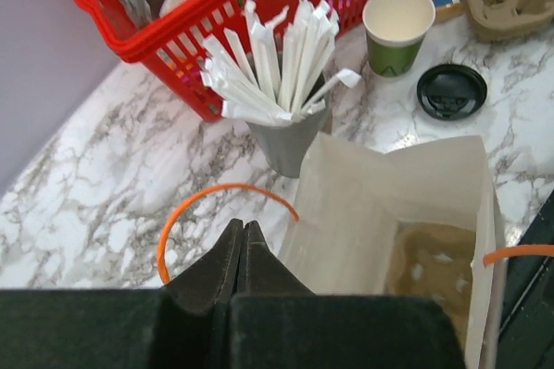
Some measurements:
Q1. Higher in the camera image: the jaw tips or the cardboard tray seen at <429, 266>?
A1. The jaw tips are higher in the camera image.

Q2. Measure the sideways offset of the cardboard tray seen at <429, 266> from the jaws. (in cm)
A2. Looks like 20.0cm to the right.

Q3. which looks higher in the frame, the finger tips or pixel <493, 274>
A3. The finger tips are higher in the frame.

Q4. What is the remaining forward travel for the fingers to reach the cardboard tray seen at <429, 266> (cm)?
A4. Something like 11.0cm.

